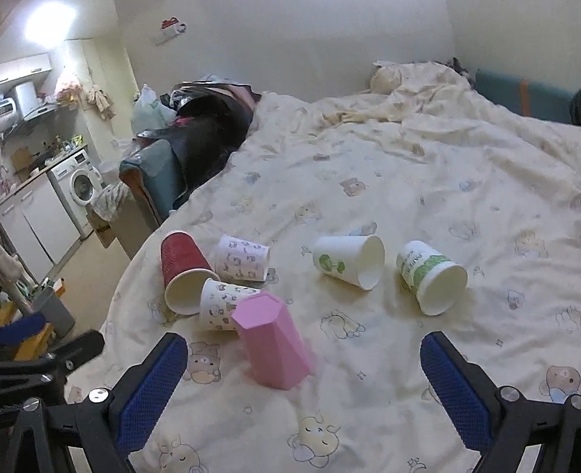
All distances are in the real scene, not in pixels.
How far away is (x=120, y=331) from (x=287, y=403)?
11.05 inches

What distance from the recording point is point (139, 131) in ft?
3.76

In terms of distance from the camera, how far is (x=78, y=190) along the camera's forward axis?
229.3 centimetres

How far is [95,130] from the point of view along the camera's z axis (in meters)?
2.41

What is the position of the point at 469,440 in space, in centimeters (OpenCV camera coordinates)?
(5.3, 6.0, 5.5)

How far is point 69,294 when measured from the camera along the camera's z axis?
1553 millimetres

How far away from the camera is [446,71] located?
3.461 feet

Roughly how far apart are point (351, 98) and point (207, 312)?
1.33 metres

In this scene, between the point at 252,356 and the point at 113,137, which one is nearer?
the point at 252,356

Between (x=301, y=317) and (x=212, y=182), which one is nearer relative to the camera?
(x=301, y=317)

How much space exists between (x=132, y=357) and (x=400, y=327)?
36.5 centimetres

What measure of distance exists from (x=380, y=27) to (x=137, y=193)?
161.8 cm

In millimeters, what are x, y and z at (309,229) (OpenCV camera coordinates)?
(35, -12, 517)

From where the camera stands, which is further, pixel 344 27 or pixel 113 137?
pixel 113 137

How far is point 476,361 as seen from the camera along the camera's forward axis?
0.23 m

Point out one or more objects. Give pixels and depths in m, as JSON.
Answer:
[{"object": "cream bear-print bedspread", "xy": [477, 206], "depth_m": 0.432}]

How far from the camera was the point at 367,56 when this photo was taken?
1.41 metres

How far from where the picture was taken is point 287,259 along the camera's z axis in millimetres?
464
